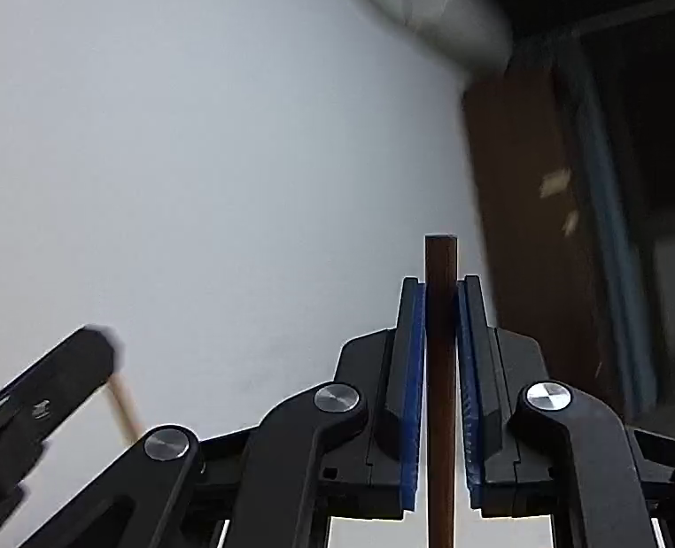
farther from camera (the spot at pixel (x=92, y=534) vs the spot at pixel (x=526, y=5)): spot at pixel (x=526, y=5)
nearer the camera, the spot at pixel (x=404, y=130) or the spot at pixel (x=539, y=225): spot at pixel (x=404, y=130)
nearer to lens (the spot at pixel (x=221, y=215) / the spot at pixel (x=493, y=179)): spot at pixel (x=221, y=215)
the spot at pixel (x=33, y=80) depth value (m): 0.79
